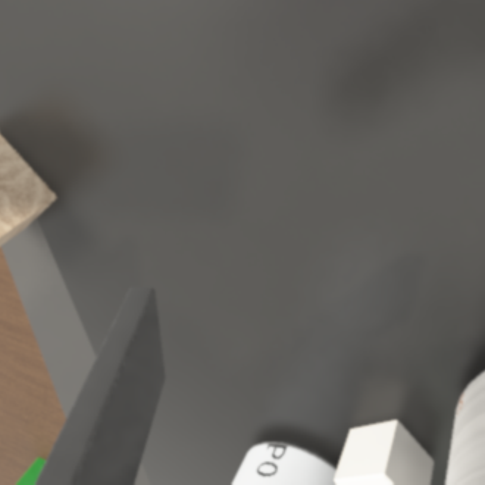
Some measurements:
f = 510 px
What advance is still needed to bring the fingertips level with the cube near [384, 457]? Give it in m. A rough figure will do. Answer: Close to 0.04 m.
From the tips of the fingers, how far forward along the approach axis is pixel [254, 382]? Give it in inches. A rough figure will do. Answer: Roughly 3 in ahead of the tips.
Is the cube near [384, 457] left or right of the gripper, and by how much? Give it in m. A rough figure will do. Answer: Close to 0.02 m right.
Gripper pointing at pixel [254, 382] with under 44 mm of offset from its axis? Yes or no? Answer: No
